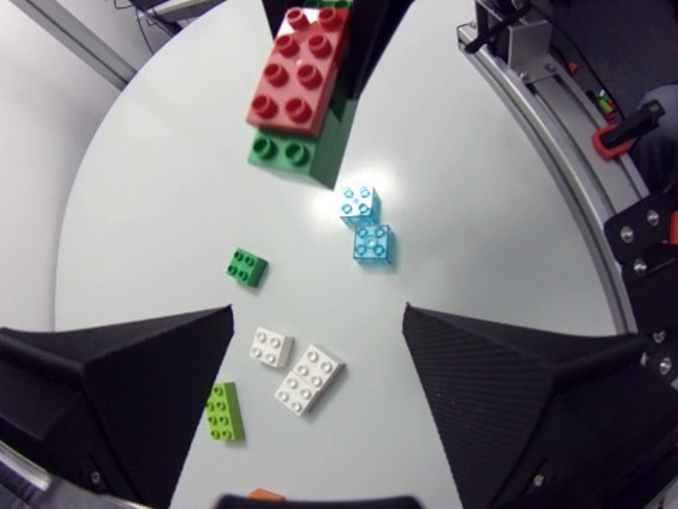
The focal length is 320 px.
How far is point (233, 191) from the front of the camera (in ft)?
1.236

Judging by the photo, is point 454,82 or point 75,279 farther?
point 75,279

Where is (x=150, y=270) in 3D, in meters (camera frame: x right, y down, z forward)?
(-0.262, 0.027, 0.393)

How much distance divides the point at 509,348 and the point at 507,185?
26.9 cm

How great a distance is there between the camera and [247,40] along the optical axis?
47.3 centimetres

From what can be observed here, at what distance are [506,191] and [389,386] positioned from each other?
20.8cm

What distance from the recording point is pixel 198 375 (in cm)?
7.7

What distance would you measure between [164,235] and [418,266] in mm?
337

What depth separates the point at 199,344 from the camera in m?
0.081

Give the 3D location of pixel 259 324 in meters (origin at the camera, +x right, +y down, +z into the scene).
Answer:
(-0.081, 0.073, 0.320)

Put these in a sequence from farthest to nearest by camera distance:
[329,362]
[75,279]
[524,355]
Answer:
[75,279], [329,362], [524,355]

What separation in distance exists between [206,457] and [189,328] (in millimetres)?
330

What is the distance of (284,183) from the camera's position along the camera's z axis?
0.355m

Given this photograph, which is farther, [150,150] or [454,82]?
[150,150]

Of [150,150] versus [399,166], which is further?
[150,150]

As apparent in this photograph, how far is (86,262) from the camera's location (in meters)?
0.465

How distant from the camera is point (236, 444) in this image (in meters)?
0.291

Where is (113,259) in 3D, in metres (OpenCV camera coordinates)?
(-0.367, 0.015, 0.433)

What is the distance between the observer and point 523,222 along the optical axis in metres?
0.260

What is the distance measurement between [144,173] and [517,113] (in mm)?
551

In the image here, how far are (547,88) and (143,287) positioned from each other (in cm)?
55.2

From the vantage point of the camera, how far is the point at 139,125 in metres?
0.518

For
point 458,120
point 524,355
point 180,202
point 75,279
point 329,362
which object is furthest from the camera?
point 75,279
